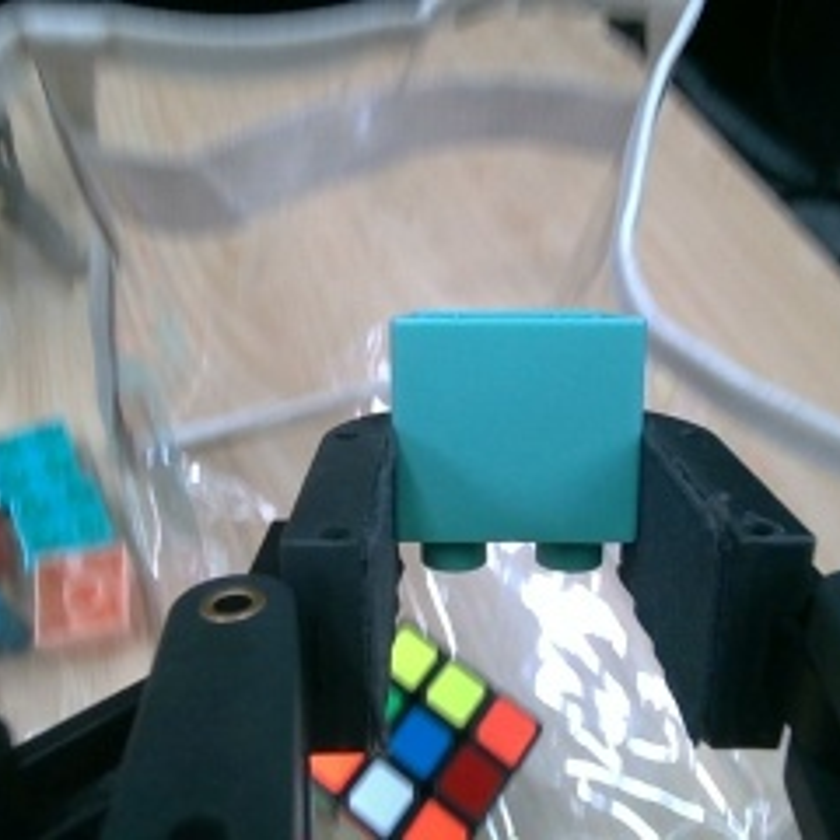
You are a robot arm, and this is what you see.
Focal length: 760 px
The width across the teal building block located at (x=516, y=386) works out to 2.9 cm.
